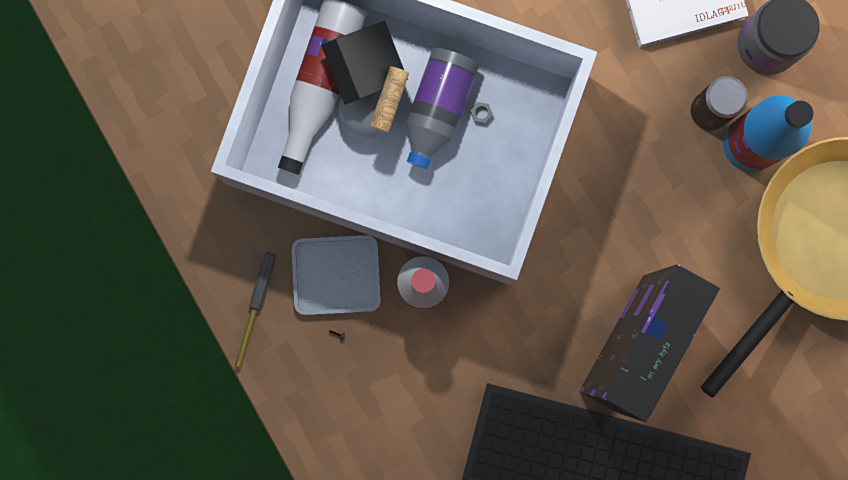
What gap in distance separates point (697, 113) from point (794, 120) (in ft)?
0.867

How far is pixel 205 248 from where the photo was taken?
7.535 feet

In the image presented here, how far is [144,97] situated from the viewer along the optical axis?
230.9 cm

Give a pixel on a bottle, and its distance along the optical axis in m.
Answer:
(768,133), 2.088 m

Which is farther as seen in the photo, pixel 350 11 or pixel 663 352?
pixel 350 11

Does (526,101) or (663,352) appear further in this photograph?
(526,101)

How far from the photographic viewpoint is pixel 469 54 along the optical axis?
2.310 metres

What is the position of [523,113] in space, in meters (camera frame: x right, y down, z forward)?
(0.133, -0.169, 2.305)

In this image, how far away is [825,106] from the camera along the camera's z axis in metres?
2.309

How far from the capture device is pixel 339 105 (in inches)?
88.94

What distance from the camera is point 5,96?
10.210 feet

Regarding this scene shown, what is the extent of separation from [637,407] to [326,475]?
496mm

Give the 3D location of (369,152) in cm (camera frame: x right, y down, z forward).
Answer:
(-7.3, -11.6, 230.2)

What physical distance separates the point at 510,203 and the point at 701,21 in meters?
0.349

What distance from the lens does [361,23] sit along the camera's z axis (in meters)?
2.267

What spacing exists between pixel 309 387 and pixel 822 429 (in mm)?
679

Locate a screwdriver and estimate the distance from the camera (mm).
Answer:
(257, 299), 2276 mm

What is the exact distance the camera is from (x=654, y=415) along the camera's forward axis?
2283 millimetres
